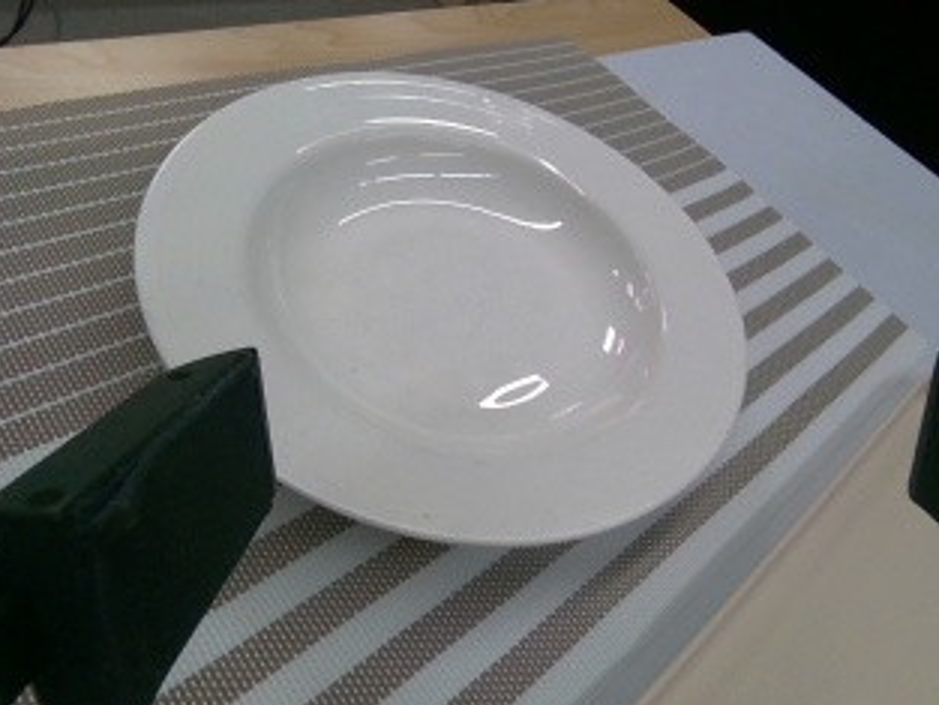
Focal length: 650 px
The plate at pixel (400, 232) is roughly 20 cm across.
